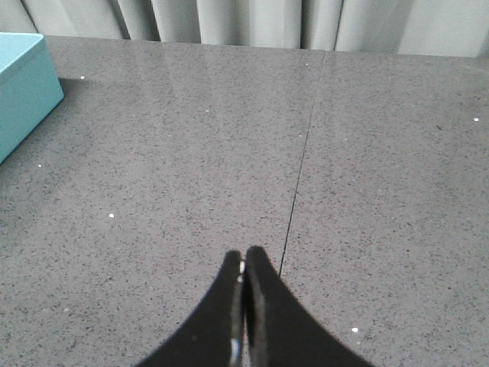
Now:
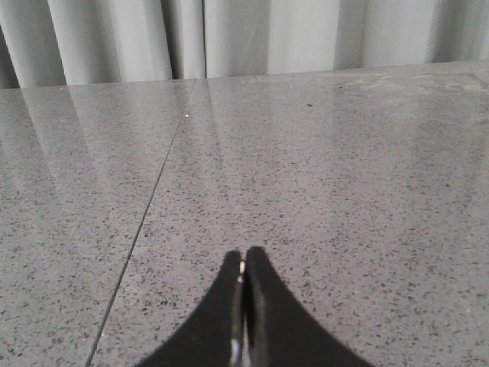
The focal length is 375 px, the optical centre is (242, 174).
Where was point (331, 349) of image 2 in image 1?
on the gripper
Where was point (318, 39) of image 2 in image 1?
[469, 23]
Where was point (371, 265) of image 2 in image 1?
out of view
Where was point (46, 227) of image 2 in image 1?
[215, 257]
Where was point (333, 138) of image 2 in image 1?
[453, 191]
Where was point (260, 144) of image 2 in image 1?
[381, 186]
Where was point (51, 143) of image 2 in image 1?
[202, 145]
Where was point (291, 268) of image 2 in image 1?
[392, 354]
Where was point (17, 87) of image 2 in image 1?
[158, 40]
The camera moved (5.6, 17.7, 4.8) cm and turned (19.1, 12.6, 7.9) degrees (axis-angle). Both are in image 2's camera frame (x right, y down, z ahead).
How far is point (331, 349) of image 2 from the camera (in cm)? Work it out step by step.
Match in image 1: it moves with the camera, so can't triangulate
Depth ≈ 6.5 cm
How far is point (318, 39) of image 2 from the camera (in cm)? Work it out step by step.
Match in image 1: (469, 23)
Lens distortion: small
With the camera's turn undone = (469, 23) rotated by (-19.1, -12.6, -7.9) degrees = (345, 143)
Disparity in y = 143 − 39 = 104 px
Pixels from centre = 143 − 174 = -31 px
Depth = (focal length × move down − pixels from centre × move ahead) / disparity = (375 × 17.7 − (-31) × 4.8) / 104 = (6637.5 − (-148.8)) / 104 = 6786.3 / 104 = 65.3 cm
